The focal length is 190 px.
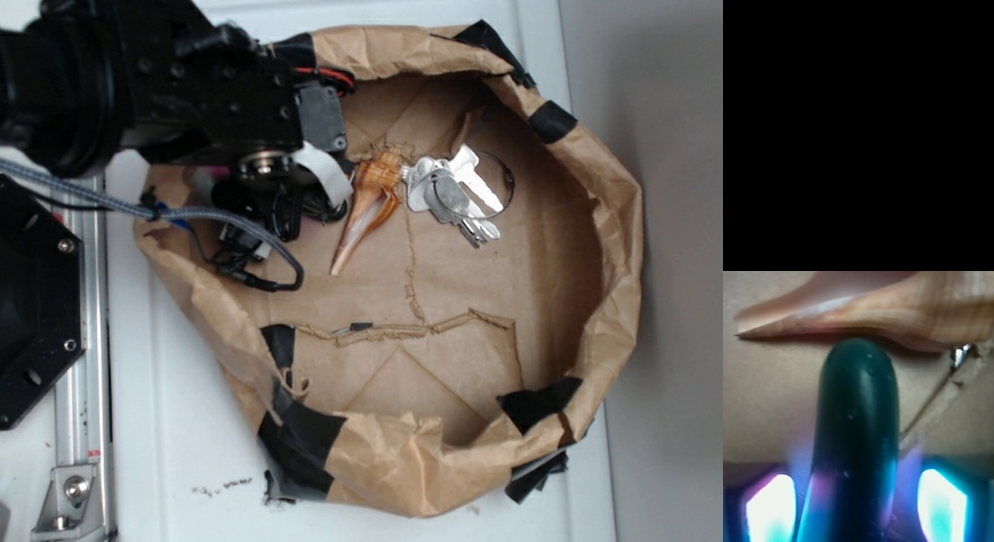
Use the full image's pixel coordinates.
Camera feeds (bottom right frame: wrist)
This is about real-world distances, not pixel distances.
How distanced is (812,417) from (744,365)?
0.032m

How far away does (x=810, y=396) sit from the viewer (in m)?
0.068

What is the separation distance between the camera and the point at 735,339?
0.064 m

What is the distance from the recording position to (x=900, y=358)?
68 millimetres

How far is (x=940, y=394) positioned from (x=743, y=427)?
0.243 ft

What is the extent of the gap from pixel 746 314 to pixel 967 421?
9.2cm

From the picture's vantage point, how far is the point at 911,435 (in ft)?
0.225

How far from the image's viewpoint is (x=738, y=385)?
0.214ft

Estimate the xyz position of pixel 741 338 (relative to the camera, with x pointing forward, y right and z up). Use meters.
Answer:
(0.065, -0.043, 0.025)

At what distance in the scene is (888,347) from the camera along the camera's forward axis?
0.067 m

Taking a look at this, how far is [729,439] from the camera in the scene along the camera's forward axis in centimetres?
6.5

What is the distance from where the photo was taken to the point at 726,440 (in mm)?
65

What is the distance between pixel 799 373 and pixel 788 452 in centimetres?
3.0

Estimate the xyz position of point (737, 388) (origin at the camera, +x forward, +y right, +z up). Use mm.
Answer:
(65, -45, 7)
